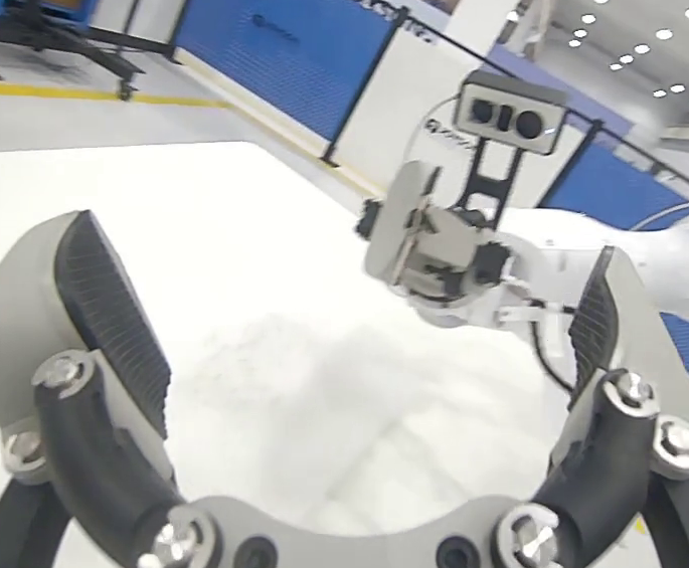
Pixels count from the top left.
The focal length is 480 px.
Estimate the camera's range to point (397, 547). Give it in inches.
2.7 inches
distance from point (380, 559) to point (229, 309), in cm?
37.5 centimeters
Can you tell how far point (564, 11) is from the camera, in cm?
592.9 centimeters
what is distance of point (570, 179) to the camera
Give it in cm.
306.4 centimeters
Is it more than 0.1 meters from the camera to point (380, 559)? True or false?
False
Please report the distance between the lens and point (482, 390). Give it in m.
0.553 meters
